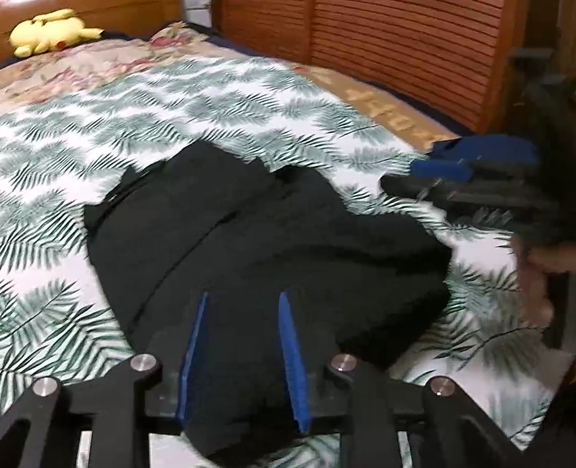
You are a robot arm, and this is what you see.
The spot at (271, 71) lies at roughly seventy-five centimetres from the camera.
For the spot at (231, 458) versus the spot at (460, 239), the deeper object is the spot at (460, 239).
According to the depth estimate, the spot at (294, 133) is sixty centimetres from the camera.
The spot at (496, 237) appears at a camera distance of thirty-eight centimetres.
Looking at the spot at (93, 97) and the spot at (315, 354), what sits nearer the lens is the spot at (315, 354).
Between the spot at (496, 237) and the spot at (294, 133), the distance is forty centimetres.
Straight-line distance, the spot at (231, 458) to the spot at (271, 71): eighty centimetres.
